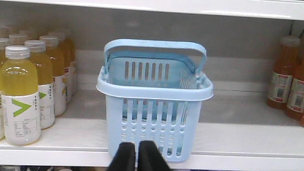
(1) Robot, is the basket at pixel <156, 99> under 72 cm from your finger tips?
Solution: yes
